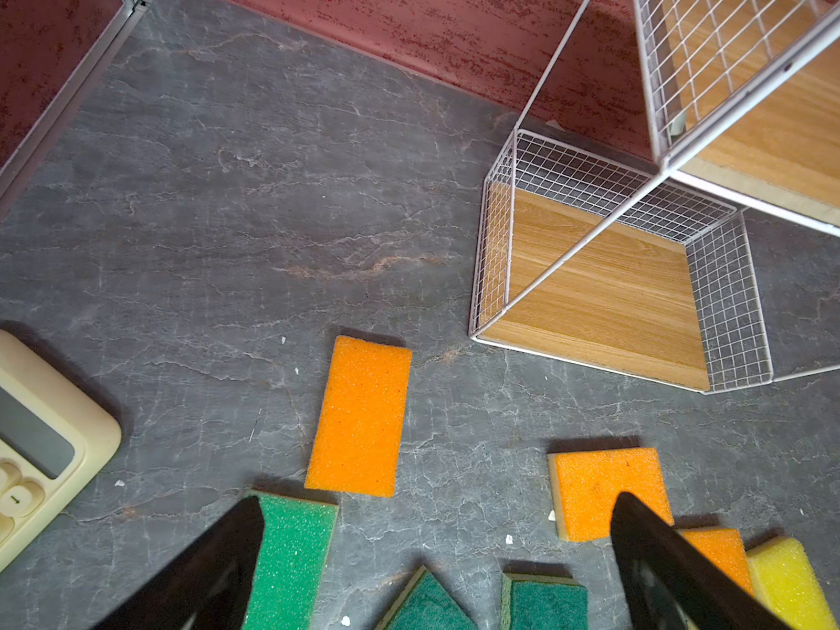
[request] How far laterally do the gripper fingers have to travel to be aligned with the green sponge near x=292, y=566?
[A] 0.10 meters to the left
[B] 0.10 meters to the right
[reply] A
[request] Forward gap along the approach axis between gripper tips and the green sponge near x=292, y=566?
[A] 0.05 meters
[B] 0.01 meters
[C] 0.03 meters
[D] 0.09 meters
[reply] D
